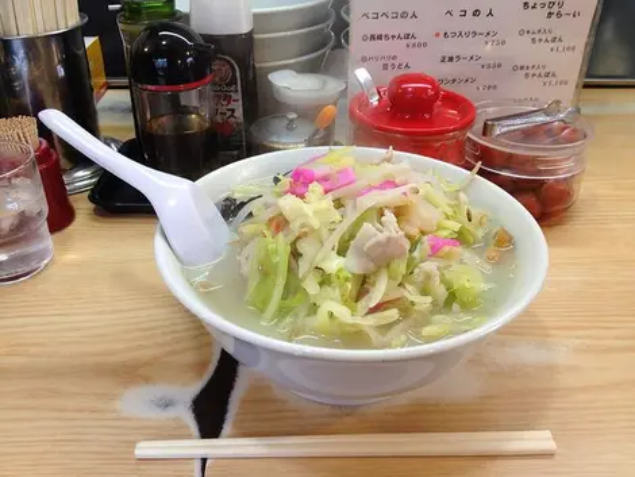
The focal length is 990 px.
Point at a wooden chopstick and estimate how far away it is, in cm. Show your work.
Position in the image: (358, 447)
Opposite edges: (135, 452), (553, 443)
Size in pixels = √((553 − 135)² + (452 − 443)²) = 418 px
Actual size ≈ 22.8 cm
Depth = focal length × actual size ÷ size in pixels = 990 × 22.8 ÷ 418 = 54.0 cm
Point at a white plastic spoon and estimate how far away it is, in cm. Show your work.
Position in the image: (161, 191)
Opposite edges: (46, 110), (224, 249)
Size in pixels = √((224 − 46)² + (249 − 110)²) = 226 px
Actual size ≈ 14.2 cm
Depth = focal length × actual size ÷ size in pixels = 990 × 14.2 ÷ 226 = 62.2 cm
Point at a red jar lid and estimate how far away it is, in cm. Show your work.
Position in the image: (414, 108)
Opposite edges: (350, 107), (474, 110)
Size in pixels = √((474 − 350)² + (110 − 107)²) = 124 px
Actual size ≈ 9.0 cm
Depth = focal length × actual size ÷ size in pixels = 990 × 9.0 ÷ 124 = 71.9 cm
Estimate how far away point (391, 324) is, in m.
0.552
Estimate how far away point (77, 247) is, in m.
0.704
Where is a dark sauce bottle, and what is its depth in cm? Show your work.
Position in the image: (174, 99)
Opposite edges: (164, 22), (185, 177)
Size in pixels = √((185 − 164)² + (177 − 22)²) = 156 px
Actual size ≈ 12.0 cm
Depth = focal length × actual size ÷ size in pixels = 990 × 12.0 ÷ 156 = 76.2 cm
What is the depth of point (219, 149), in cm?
80.5
